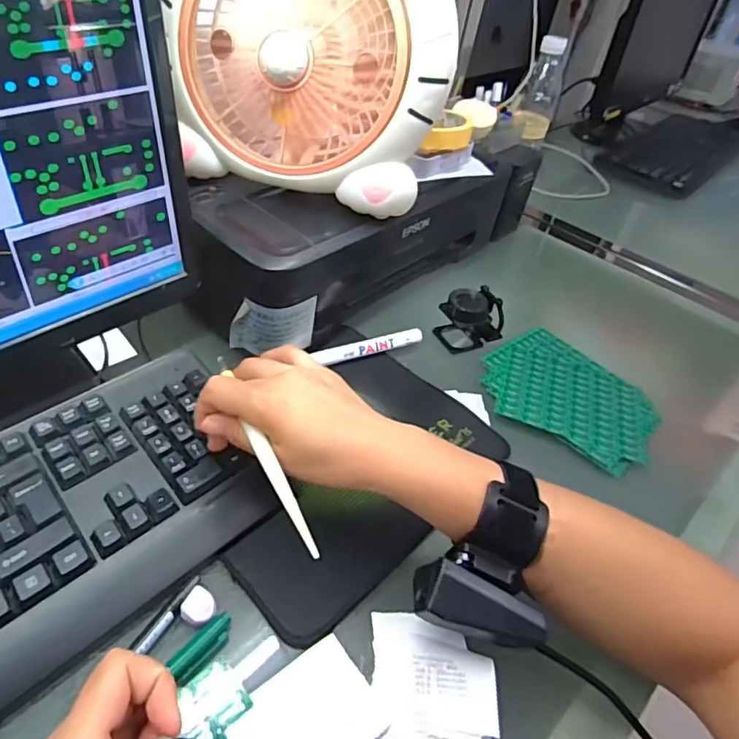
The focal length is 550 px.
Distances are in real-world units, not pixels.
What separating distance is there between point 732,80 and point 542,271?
103.2cm

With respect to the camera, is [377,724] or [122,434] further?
[122,434]

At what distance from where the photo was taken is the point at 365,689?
0.345 meters

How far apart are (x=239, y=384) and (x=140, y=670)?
0.161 metres

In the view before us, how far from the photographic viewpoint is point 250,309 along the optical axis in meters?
0.470

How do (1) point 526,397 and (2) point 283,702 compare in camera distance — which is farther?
(1) point 526,397

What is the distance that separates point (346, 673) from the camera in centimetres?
35.0

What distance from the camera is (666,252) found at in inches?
37.86

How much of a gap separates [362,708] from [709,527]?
1.037 feet

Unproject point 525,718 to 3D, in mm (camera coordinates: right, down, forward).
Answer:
(84, 196, 358)

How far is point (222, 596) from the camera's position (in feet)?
1.195

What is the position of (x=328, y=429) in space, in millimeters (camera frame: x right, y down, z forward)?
(-28, 34, 336)

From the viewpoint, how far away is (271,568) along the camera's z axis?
378mm

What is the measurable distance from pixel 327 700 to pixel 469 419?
10.02 inches

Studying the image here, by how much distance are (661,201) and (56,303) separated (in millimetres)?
934

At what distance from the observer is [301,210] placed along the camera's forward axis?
502mm

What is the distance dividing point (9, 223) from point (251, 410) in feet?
0.690

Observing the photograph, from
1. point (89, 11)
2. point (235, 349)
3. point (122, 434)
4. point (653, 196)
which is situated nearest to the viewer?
point (89, 11)

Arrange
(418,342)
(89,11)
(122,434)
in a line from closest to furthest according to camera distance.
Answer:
(89,11) → (122,434) → (418,342)

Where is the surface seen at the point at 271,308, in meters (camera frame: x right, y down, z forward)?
(-0.088, -0.055, 0.463)

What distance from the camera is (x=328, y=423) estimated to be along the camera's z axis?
33.8 cm

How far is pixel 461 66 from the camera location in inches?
31.82

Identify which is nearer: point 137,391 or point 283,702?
point 283,702
